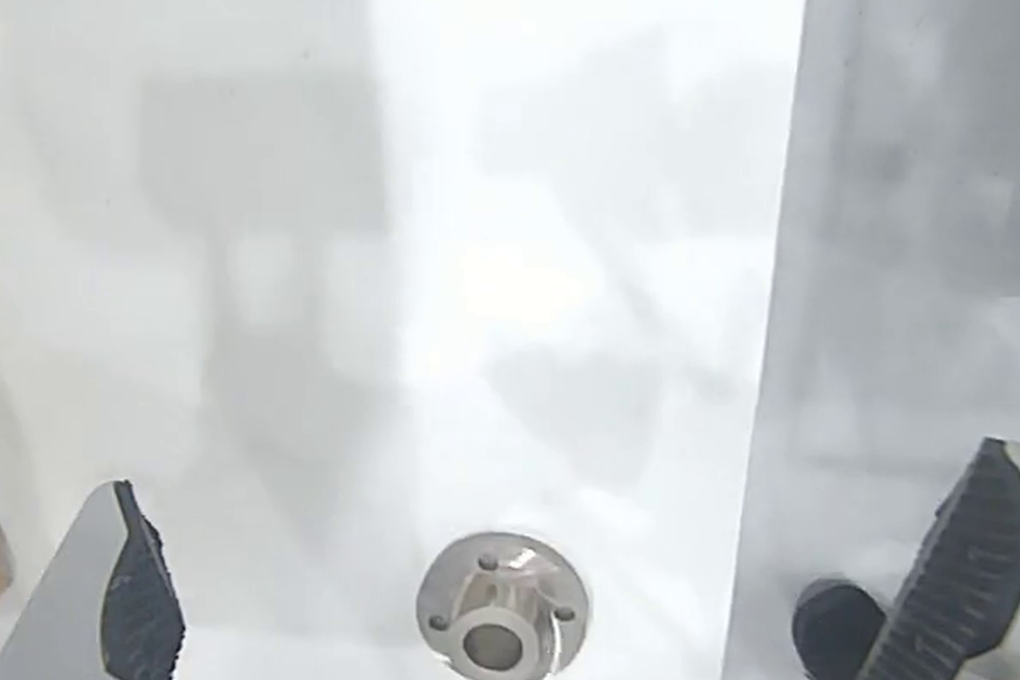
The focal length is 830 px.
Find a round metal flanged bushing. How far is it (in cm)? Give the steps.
Location: (503, 603)
Endpoints: (428, 572), (579, 647)
Apparent span = √((579 − 428)² + (647 − 572)²) = 169 px
Real span ≈ 5.5 cm
Depth = focal length × real span ÷ apparent span = 830 × 5.5 ÷ 169 = 27.0 cm
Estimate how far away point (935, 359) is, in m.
0.83
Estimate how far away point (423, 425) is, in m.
0.25
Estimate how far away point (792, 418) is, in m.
0.87
